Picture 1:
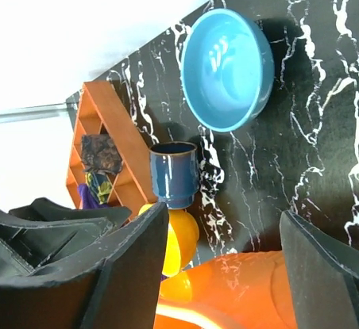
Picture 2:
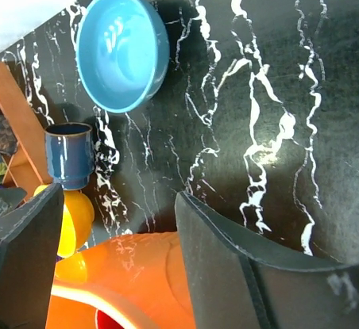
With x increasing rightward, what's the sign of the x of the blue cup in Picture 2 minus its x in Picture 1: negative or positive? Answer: negative
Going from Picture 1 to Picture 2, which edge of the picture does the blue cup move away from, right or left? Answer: right
